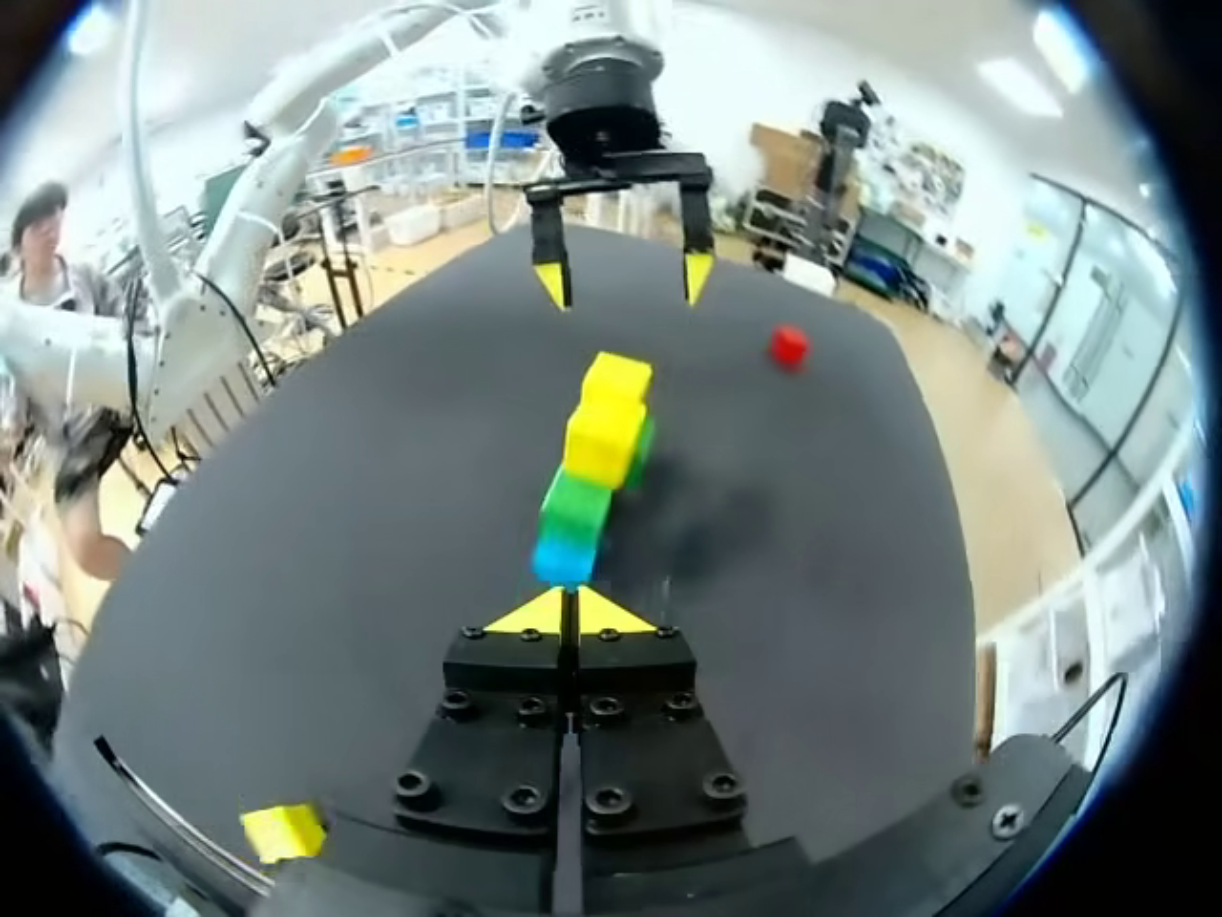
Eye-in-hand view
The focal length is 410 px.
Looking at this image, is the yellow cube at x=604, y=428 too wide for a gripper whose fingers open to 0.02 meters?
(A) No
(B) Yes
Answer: B
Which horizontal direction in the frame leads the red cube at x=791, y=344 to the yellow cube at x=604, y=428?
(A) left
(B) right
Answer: A
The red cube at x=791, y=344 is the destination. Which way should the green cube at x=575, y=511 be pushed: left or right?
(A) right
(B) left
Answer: A
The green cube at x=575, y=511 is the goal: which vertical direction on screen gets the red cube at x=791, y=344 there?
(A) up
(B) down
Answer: B
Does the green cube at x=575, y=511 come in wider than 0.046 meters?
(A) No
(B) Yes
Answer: A
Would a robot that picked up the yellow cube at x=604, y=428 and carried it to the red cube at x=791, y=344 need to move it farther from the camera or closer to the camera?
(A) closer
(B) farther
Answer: B
